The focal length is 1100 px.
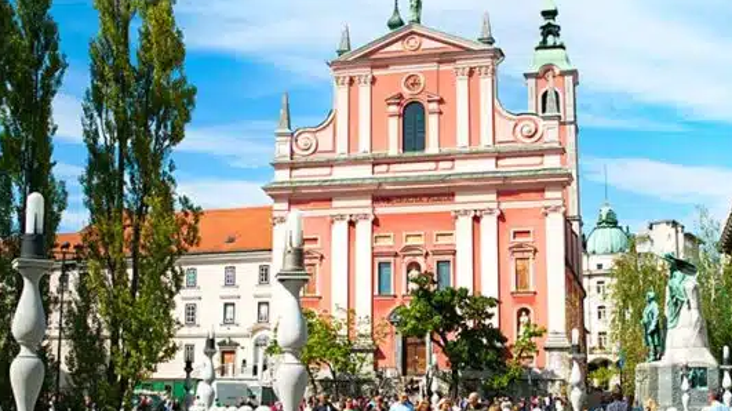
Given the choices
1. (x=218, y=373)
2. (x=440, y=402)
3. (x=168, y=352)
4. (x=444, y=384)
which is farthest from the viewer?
(x=218, y=373)

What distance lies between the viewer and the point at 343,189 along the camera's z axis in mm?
60594

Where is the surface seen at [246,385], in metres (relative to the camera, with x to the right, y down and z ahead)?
(-5.87, 8.80, 53.42)

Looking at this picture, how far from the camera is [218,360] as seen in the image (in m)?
73.3

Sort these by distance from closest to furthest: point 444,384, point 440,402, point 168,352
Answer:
point 168,352
point 440,402
point 444,384

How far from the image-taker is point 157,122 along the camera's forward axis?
67.7ft

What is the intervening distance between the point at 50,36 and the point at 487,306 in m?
34.2

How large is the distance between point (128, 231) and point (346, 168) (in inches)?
1620

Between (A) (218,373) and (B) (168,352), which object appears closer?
(B) (168,352)

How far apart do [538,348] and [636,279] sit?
8.19m

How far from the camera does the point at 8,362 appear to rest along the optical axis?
20.2 meters

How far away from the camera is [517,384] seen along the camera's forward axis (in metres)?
54.1

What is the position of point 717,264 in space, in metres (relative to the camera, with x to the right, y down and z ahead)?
(16.81, 2.81, 52.44)

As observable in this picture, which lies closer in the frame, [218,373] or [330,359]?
[330,359]

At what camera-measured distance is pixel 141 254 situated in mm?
19956

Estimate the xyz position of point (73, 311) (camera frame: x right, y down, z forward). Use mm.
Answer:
(-5323, 1922, 19913)

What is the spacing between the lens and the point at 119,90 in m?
20.6

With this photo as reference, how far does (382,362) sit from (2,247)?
1535 inches

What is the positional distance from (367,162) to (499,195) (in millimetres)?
7562

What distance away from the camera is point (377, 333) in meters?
58.7

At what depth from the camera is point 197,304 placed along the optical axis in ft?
251

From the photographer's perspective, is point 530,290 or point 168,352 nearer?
point 168,352

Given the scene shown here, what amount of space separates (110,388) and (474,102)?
43394 millimetres
